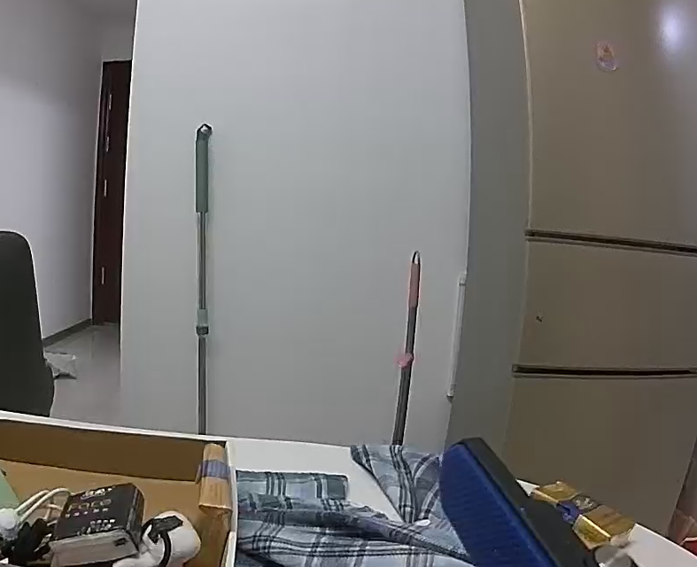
Operator: From the camera, how far is point column 248, row 260 (meters)?
Robot: 1.46 meters.
Operator: From the camera, how far is the white table at column 298, row 453 (meters)?
Robot: 0.53 meters.
Operator: From the camera, how far is point column 422, row 34 (meters)?
Robot: 1.41 meters.
Operator: From the camera, how far is point column 8, row 543 (meters)?
Robot: 0.26 meters.
Operator: From the camera, how far is point column 112, row 173 (meters)?
Robot: 4.00 meters.
Operator: From the camera, how far is point column 367, row 420 (meters)?
Robot: 1.51 meters.
Operator: How far is it from point column 422, row 34 over to the white table at column 298, row 453 (meters)?
Robot: 1.27 meters.
Operator: how far away is point column 248, row 260 from point column 612, row 441
Report lengths in meters.
Robot: 1.03 meters.
